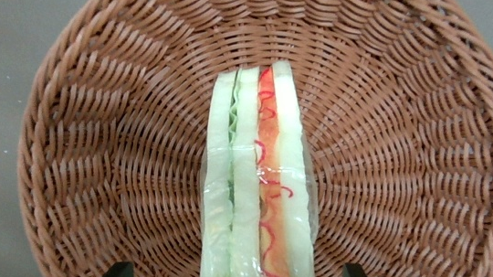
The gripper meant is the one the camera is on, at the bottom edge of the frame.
the basket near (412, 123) L/R of the gripper ... right
the basket offset from fingertips along pointing direction ... 9 cm
Image vertical correction to aim the fingers at the basket ... up
